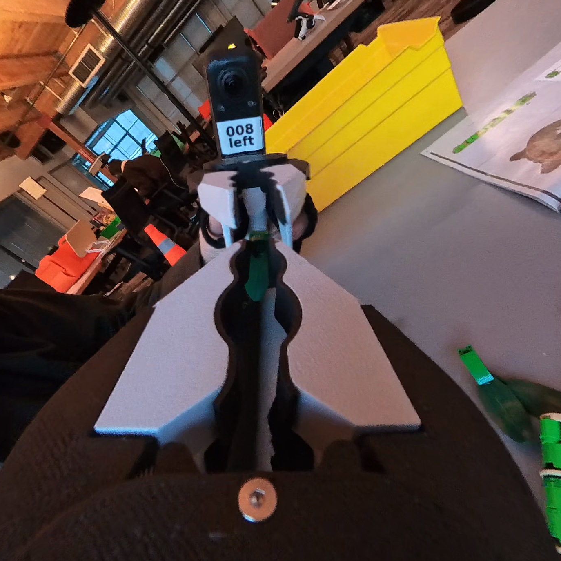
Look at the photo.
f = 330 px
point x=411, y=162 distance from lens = 40 cm
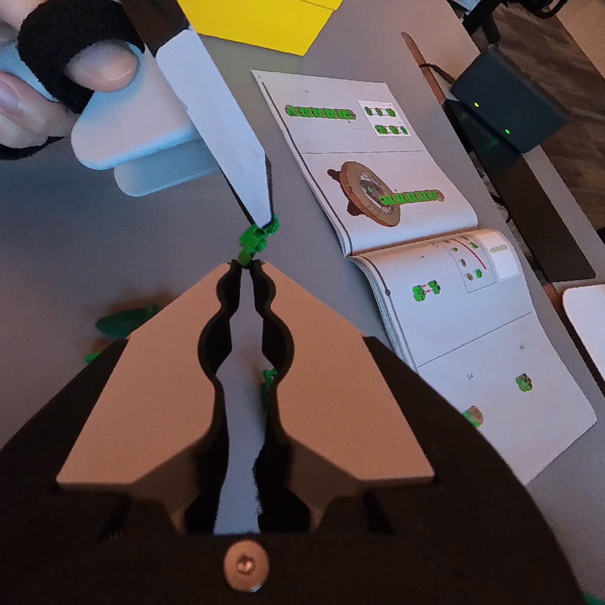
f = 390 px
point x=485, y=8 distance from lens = 206 cm
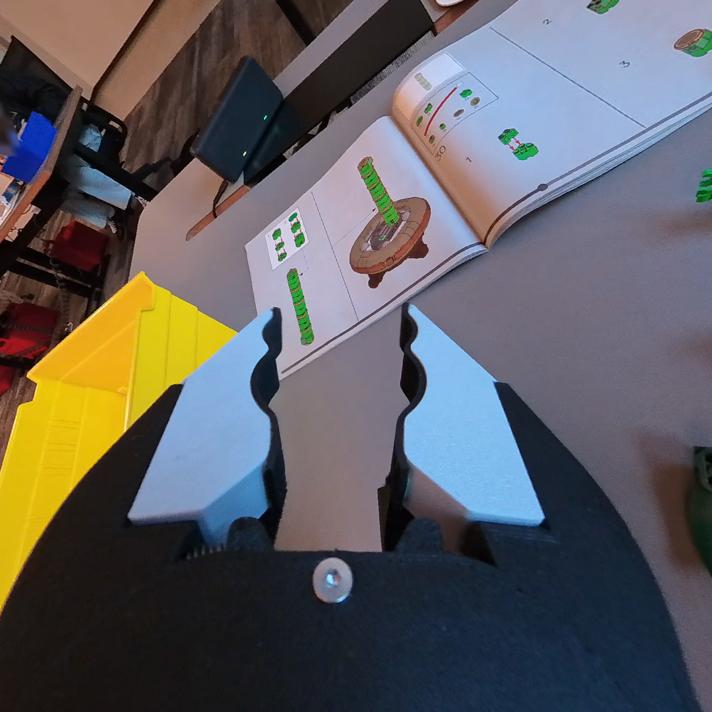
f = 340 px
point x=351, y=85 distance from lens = 35 cm
